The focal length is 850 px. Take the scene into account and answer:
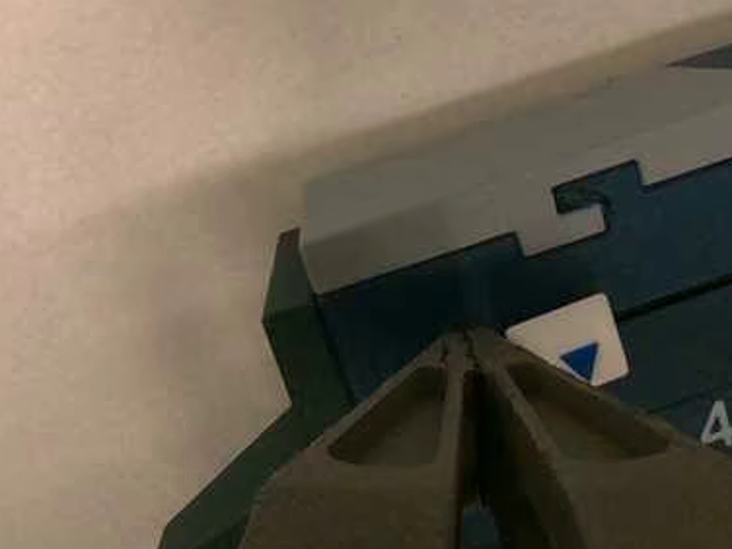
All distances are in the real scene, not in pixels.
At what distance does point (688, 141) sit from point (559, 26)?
88 millimetres

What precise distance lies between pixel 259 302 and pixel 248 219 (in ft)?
0.078

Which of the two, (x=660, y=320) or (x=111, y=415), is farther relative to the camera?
(x=111, y=415)

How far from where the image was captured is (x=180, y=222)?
0.756ft

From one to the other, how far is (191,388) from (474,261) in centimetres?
11.9

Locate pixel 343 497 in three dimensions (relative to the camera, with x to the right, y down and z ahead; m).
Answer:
(-0.002, 0.021, 0.083)

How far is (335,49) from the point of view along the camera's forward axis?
22.2cm

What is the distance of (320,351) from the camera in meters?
0.152

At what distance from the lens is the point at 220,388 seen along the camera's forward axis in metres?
0.242

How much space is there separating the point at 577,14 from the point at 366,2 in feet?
0.188

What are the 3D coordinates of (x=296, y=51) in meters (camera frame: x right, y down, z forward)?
(-0.018, -0.059, 0.221)

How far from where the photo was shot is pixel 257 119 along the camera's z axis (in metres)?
0.225

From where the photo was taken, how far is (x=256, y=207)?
23.0 cm

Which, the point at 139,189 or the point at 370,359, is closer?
the point at 370,359

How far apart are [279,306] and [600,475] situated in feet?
0.263

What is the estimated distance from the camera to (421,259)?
0.149 meters

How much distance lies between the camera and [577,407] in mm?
104

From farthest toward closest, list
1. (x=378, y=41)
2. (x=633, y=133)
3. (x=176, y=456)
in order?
(x=176, y=456) > (x=378, y=41) > (x=633, y=133)

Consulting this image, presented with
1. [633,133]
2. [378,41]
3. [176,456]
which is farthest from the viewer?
[176,456]

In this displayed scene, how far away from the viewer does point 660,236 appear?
0.151 m

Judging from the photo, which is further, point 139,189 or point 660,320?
point 139,189

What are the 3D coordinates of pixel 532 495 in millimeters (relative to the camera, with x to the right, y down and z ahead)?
(19, 25, 96)

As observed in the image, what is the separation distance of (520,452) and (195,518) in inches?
3.59
